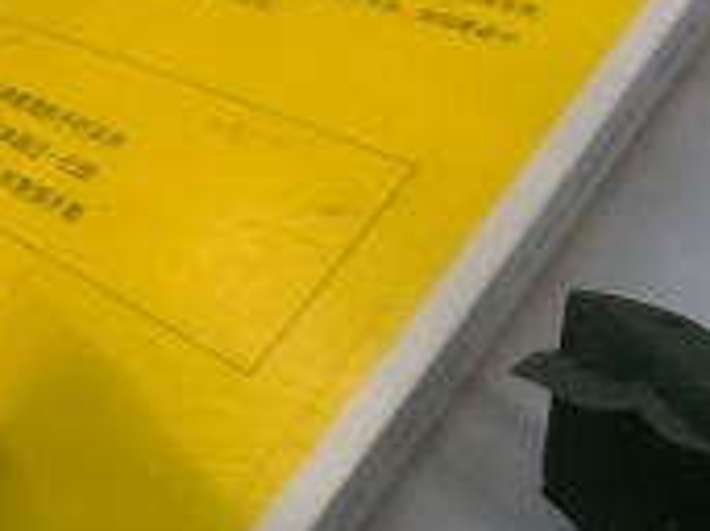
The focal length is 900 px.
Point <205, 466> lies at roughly 8.8 cm from the camera.
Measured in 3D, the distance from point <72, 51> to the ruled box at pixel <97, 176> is 3.4 cm.
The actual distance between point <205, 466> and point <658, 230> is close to 7.8 cm.
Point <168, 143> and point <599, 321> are 5.8 cm apart.
